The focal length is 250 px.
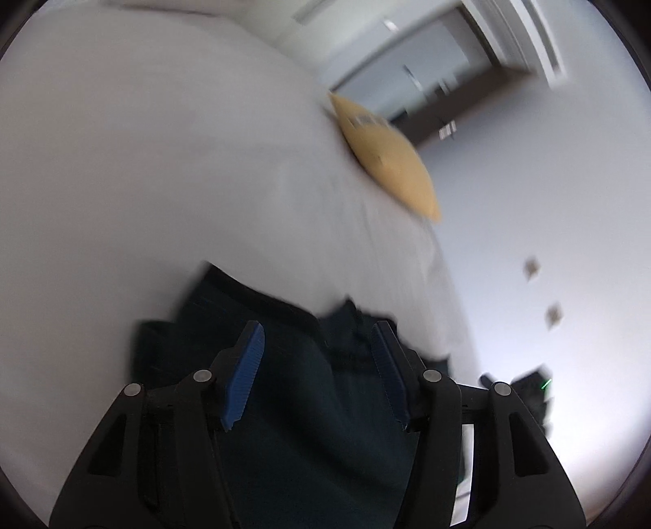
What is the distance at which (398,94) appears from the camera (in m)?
2.760

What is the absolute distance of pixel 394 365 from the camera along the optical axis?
85 millimetres

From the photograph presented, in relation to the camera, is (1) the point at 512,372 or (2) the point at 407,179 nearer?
(2) the point at 407,179

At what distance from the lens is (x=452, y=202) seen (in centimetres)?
186.9

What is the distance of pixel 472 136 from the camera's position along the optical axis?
1.842m

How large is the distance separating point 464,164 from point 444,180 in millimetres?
259

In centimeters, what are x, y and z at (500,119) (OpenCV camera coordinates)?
(175.0, -136.4, 161.5)

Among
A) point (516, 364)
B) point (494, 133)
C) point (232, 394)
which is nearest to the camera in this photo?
point (232, 394)

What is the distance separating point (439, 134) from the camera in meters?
1.931

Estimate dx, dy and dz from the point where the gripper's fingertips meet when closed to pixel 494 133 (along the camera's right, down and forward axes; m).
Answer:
(1.646, -1.235, 1.524)

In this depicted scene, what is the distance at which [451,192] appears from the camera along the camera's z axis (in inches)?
75.05

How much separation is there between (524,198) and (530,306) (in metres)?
0.801

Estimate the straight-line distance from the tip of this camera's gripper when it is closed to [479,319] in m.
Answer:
1.752

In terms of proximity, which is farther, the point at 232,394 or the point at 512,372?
the point at 512,372

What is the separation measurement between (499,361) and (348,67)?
2949mm

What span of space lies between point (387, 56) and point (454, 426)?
3.435 m

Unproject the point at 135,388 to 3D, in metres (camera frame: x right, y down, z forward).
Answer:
(-0.061, 0.042, 0.062)

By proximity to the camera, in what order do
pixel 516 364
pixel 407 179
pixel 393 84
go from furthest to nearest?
pixel 393 84, pixel 516 364, pixel 407 179

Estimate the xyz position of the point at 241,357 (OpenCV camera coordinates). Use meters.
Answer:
(-0.028, 0.035, 0.087)

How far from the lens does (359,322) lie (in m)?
0.281

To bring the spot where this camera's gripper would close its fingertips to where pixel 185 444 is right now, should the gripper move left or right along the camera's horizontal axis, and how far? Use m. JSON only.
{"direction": "left", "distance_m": 0.033}

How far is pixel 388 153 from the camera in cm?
51.5

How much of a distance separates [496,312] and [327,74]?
101.80 inches

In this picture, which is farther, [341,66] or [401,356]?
[341,66]

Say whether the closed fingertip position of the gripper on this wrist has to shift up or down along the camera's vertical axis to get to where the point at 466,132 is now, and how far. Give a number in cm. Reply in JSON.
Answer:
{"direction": "up", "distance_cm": 131.3}

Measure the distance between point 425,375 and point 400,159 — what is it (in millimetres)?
567

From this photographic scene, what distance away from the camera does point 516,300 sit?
125.3 cm
